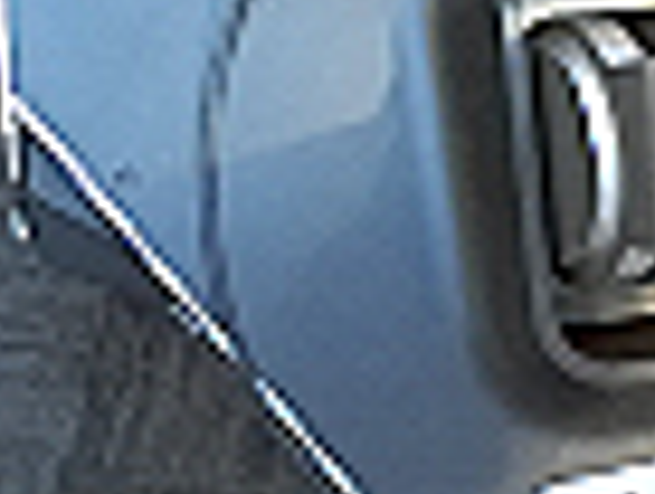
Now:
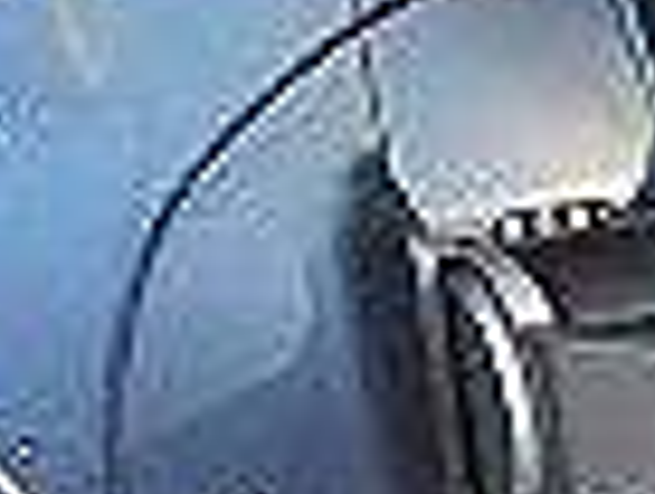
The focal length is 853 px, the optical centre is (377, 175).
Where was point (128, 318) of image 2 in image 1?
[224, 60]
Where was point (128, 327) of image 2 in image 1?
[223, 69]
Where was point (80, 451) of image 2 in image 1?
[174, 183]
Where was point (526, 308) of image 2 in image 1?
[620, 54]
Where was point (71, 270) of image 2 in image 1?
[169, 15]
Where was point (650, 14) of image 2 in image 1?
out of view
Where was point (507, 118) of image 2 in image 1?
out of view
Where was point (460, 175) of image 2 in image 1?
out of view
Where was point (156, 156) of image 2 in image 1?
out of view
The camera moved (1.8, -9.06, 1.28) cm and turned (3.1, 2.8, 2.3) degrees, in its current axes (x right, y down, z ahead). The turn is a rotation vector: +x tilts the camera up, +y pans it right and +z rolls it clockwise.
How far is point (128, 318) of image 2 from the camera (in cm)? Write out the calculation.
Same point in image 1: (224, 60)
Lens distortion: small
With the camera's turn undone = (224, 60) rotated by (-3.1, -2.8, -2.3) degrees = (178, 113)
Parallax in y = 113 - 318 = -205 px
Pixels from centre = 113 - 175 = -62 px
Depth = (focal length * move down - pixels from centre * move ahead) / parallax = (853 * (-9.06) - (-62) * 1.28) / (-205) = (-7728.18 - (-79.36)) / (-205) = -7648.82 / (-205) = 37.3 cm
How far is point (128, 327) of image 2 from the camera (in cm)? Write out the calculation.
Same point in image 1: (223, 69)
Lens distortion: small
With the camera's turn undone = (223, 69) rotated by (-3.1, -2.8, -2.3) degrees = (177, 122)
Parallax in y = 122 - 327 = -205 px
Pixels from centre = 122 - 175 = -53 px
Depth = (focal length * move down - pixels from centre * move ahead) / parallax = (853 * (-9.06) - (-53) * 1.28) / (-205) = (-7728.18 - (-67.84)) / (-205) = -7660.34 / (-205) = 37.4 cm
